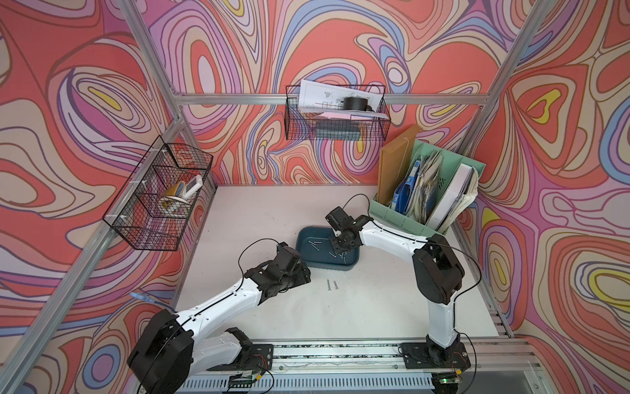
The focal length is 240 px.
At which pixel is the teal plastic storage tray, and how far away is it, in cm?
(312, 245), 100.4 cm
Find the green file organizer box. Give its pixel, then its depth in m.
(437, 187), 1.016 m
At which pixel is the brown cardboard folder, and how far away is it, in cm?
(395, 160), 98.1 cm
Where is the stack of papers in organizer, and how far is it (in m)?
(421, 206), 0.956 m
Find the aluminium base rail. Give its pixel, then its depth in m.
(371, 367), 0.740 m
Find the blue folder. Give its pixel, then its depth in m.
(401, 197), 1.008 m
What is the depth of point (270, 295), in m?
0.61
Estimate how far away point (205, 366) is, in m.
0.54
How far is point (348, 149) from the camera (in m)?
1.12
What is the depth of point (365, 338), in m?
0.79
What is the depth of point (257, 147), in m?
1.10
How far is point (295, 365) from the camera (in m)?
0.74
